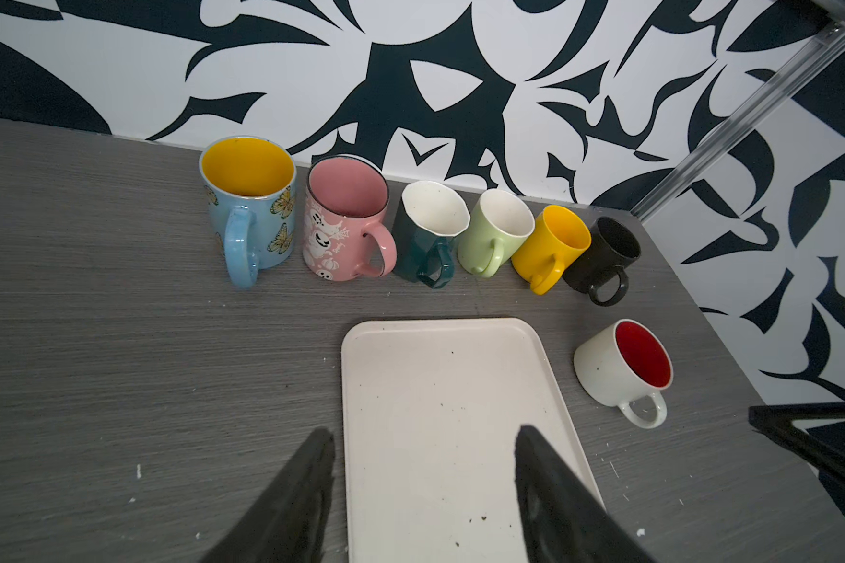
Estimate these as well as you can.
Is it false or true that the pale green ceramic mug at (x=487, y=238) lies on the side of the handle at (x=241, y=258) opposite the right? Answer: False
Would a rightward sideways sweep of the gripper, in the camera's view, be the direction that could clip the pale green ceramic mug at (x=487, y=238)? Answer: Yes
